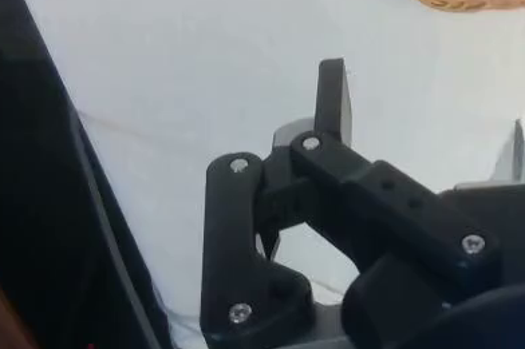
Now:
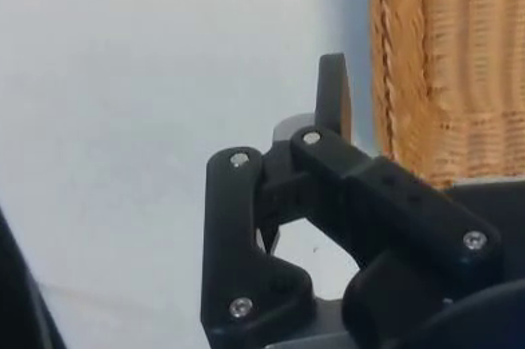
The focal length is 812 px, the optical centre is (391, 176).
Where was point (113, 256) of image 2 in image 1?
[147, 83]
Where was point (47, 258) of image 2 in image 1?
[85, 85]
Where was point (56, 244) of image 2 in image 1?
[93, 69]
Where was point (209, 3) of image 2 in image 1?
out of view
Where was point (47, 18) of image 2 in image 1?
out of view
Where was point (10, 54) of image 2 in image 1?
out of view
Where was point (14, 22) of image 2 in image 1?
out of view
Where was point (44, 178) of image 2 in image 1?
out of view
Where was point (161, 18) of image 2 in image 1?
out of view
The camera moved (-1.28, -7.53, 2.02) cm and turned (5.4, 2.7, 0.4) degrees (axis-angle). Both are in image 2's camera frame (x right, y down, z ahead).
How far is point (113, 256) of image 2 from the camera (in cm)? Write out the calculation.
In image 1: (147, 83)
Lens distortion: small
With the camera's turn undone = (147, 83) rotated by (-5.4, -2.7, -0.4) degrees = (106, 161)
Disparity in y = 161 - 256 = -95 px
Pixels from centre = 161 - 176 = -15 px
Depth = (focal length * move down - pixels from centre * move ahead) / disparity = (812 * (-7.53) - (-15) * 2.02) / (-95) = (-6114.36 - (-30.3)) / (-95) = -6084.06 / (-95) = 64.0 cm
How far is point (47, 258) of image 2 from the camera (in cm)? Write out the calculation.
In image 1: (85, 85)
Lens distortion: small
With the camera's turn undone = (85, 85) rotated by (-5.4, -2.7, -0.4) degrees = (42, 163)
Disparity in y = 163 - 258 = -95 px
Pixels from centre = 163 - 176 = -13 px
Depth = (focal length * move down - pixels from centre * move ahead) / disparity = (812 * (-7.53) - (-13) * 2.02) / (-95) = (-6114.36 - (-26.26)) / (-95) = -6088.1 / (-95) = 64.1 cm
